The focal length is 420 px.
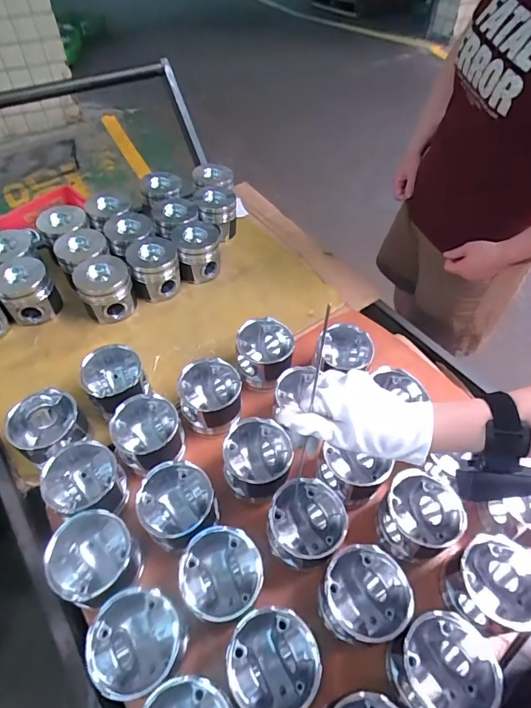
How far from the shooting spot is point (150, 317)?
2.621 ft

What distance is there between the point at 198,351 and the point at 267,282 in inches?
8.94

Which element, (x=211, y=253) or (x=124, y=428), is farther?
(x=211, y=253)

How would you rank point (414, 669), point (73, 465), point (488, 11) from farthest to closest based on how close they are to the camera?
point (488, 11), point (73, 465), point (414, 669)

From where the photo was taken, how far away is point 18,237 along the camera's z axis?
2.630 ft

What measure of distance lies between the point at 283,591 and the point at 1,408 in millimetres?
503

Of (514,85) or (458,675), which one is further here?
(514,85)

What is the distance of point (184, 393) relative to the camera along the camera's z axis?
2.030 feet

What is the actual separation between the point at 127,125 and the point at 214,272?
1.78 metres

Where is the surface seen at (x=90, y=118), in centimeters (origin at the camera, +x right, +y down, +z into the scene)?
(-93.2, -125.1, 224.2)

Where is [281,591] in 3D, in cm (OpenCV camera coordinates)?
(2.0, 29.7, 53.1)

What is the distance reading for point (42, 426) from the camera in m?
0.61

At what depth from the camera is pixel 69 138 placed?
6.980 feet

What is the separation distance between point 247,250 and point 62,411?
514mm

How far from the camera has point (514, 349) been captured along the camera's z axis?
1.78 meters

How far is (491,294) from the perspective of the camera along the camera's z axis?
882 mm

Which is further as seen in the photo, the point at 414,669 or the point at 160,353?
the point at 160,353

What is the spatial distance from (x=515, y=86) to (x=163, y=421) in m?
0.69

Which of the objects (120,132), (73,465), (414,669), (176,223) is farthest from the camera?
(120,132)

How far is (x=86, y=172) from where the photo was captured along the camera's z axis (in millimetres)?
2035

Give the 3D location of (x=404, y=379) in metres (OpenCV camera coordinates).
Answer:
(0.213, 0.039, 0.648)

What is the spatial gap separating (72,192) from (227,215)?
1.21 meters

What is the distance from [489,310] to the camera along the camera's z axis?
91.3 cm
